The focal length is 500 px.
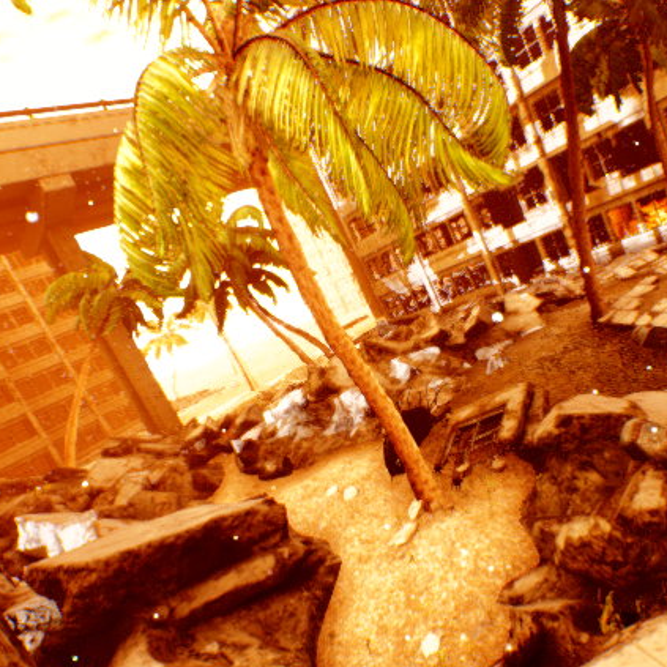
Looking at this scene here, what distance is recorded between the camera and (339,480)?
35.0 ft

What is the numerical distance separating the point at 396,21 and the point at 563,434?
5475mm

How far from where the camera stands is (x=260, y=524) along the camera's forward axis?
769 cm

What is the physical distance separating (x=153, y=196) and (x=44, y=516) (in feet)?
39.9

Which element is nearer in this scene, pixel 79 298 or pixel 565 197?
pixel 565 197

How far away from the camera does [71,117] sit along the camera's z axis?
30662 mm

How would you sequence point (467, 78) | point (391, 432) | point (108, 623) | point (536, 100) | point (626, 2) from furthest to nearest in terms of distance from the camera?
1. point (536, 100)
2. point (626, 2)
3. point (391, 432)
4. point (108, 623)
5. point (467, 78)

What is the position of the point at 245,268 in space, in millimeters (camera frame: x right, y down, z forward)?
(-4714, -3396, 28813)

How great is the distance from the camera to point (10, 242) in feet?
121

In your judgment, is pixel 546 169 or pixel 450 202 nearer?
pixel 546 169

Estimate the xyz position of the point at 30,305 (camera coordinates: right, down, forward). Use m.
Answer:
(-26.52, -2.18, 47.79)

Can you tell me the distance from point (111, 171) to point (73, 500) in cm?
2099

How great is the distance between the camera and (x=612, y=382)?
1048 cm

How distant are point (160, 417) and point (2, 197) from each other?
48.3 ft

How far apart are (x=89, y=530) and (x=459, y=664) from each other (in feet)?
28.5

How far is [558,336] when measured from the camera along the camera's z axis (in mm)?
14489

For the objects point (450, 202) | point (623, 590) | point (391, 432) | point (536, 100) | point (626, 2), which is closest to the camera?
point (623, 590)

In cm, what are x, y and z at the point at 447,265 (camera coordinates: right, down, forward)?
(718, -408, 3138)

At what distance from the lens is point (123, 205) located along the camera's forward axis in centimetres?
582

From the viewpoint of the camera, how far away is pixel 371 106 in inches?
210

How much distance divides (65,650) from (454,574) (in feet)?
17.5

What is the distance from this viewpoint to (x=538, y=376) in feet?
41.5

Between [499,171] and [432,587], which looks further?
[432,587]
